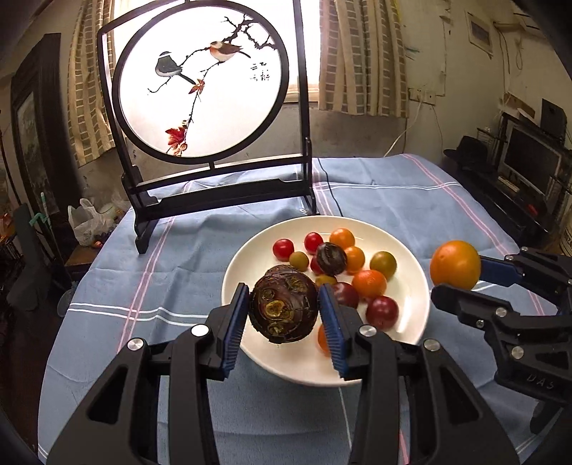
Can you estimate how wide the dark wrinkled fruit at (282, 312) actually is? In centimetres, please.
about 4.0 centimetres
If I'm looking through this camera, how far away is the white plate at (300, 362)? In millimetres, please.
about 199 millimetres
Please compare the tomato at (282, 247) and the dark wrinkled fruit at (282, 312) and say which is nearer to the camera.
the dark wrinkled fruit
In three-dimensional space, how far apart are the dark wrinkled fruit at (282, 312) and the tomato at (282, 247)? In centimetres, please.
about 19.6 centimetres
